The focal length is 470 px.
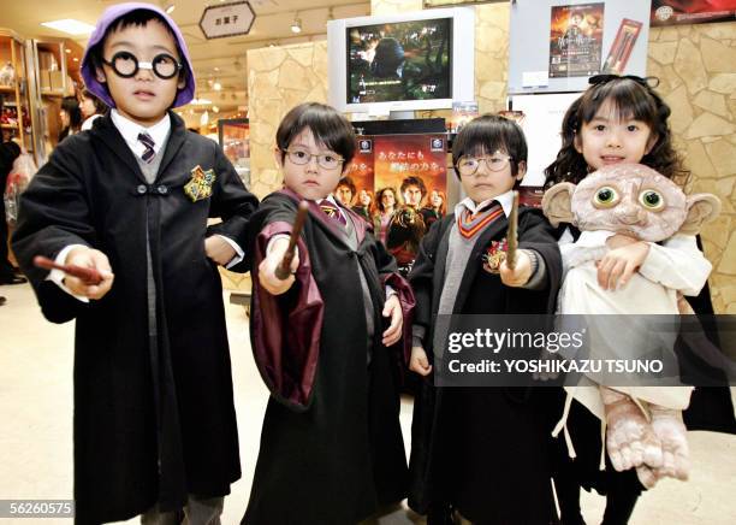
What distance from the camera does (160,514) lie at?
128cm

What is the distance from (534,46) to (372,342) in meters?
1.89

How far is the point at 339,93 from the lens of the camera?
8.85ft

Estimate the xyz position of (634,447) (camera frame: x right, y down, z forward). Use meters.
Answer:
(0.58, 0.40, 1.04)

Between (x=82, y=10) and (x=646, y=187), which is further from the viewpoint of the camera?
(x=82, y=10)

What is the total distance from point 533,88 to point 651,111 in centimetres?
137

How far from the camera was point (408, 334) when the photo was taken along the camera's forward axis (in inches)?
54.7

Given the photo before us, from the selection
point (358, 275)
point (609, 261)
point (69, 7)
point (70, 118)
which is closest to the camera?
point (609, 261)

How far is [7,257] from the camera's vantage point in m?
5.68

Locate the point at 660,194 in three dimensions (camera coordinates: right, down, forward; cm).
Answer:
(69, -16, 111)

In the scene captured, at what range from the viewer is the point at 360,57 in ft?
8.60

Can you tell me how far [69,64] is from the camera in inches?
264

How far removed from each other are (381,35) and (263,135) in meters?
2.02

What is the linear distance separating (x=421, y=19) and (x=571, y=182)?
1607 mm

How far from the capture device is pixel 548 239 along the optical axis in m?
1.21

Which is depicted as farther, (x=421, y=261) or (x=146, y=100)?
(x=421, y=261)

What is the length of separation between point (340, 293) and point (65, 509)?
1.15 meters

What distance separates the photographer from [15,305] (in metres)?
4.59

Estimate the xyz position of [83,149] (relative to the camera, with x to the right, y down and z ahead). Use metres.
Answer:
(-0.69, -0.27, 1.15)

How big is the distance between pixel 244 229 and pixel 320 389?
473 mm

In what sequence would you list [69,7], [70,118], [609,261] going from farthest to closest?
1. [69,7]
2. [70,118]
3. [609,261]

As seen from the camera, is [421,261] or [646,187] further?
[421,261]

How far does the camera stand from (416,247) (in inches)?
94.6
